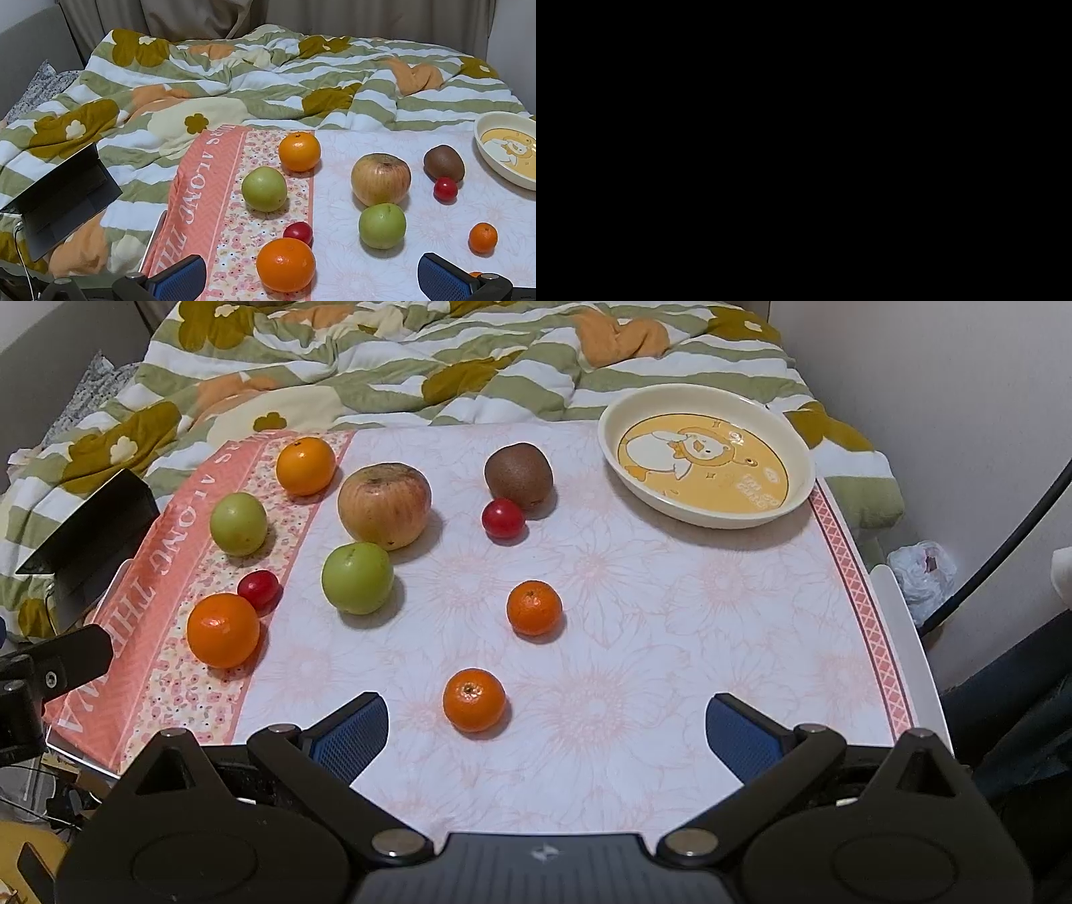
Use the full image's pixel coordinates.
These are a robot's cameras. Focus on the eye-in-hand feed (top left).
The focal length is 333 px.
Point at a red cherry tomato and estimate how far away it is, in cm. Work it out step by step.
Pixel: (298, 233)
Opposite edges: (286, 227), (312, 236)
Size in pixels = √((312 - 286)² + (236 - 227)²) = 28 px
True size ≈ 3.1 cm
Distance from the camera = focal length × true size / size in pixels = 333 × 3.1 / 28 = 36.9 cm
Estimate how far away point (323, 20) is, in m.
1.481
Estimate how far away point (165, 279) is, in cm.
10.8
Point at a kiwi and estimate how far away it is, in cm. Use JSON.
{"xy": [444, 163], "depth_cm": 42.8}
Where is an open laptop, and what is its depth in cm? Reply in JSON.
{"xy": [62, 202], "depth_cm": 66.9}
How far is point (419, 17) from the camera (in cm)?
144.5
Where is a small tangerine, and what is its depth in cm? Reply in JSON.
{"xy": [482, 238], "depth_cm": 34.4}
